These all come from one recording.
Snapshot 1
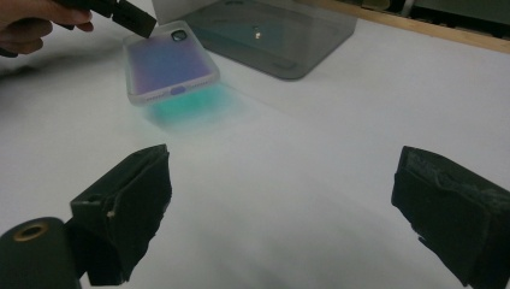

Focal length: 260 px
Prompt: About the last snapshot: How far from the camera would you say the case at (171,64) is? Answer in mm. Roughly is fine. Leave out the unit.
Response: 239

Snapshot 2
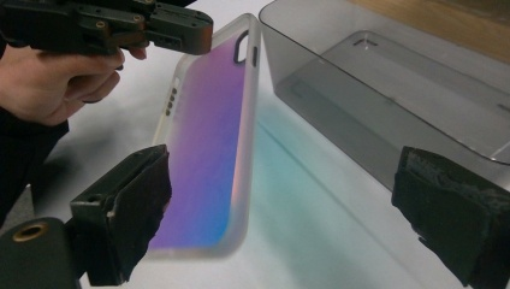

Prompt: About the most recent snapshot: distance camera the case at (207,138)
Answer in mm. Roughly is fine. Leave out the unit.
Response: 138

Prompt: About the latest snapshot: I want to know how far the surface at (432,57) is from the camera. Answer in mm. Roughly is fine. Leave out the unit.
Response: 305

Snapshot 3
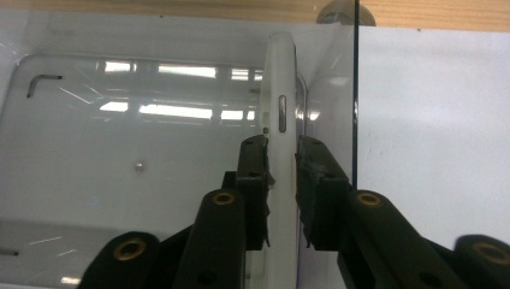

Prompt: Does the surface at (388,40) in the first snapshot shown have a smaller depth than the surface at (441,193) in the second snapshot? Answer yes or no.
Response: no

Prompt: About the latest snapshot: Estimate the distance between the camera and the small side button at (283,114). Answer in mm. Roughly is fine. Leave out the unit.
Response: 90

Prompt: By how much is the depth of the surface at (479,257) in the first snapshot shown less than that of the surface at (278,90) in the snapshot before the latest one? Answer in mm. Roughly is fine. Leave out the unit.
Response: 240

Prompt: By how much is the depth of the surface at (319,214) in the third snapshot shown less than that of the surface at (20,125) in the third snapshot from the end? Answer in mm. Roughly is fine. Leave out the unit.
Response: 158

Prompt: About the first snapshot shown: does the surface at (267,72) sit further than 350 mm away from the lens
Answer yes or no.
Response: no

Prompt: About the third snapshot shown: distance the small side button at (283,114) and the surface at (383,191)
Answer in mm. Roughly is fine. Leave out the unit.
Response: 125

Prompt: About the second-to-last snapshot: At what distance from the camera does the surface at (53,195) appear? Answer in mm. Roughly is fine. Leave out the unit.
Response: 302

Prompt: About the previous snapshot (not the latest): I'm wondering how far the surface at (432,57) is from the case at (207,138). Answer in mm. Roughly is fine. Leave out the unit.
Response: 304

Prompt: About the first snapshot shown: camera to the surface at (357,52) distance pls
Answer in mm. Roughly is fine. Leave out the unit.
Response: 311

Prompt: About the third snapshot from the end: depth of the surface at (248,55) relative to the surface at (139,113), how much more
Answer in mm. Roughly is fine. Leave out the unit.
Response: 61

